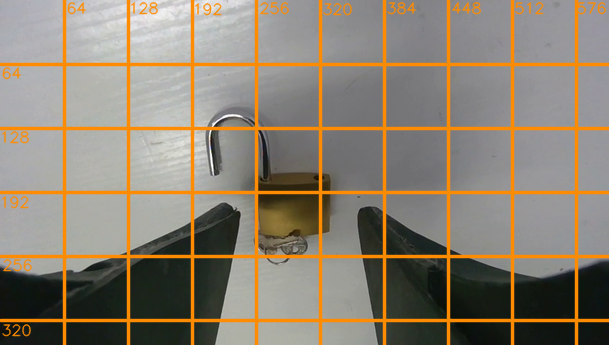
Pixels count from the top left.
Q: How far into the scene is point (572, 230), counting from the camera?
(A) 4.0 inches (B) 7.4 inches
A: (B)
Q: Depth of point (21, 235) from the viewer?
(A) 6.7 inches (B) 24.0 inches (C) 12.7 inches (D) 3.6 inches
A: (A)
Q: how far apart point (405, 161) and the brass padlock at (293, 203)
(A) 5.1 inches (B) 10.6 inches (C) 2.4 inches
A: (C)
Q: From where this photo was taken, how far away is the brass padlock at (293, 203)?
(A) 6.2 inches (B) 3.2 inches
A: (A)
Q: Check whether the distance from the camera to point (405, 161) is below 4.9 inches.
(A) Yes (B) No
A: (B)
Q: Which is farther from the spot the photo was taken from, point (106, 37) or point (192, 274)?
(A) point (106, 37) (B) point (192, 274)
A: (A)
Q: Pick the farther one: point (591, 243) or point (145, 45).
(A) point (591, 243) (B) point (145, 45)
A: (A)
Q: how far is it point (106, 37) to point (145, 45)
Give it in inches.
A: 0.6 inches
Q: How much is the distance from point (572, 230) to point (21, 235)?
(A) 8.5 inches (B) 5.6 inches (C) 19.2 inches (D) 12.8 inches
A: (D)
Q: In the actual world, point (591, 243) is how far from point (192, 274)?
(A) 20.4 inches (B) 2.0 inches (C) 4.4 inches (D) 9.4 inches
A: (D)
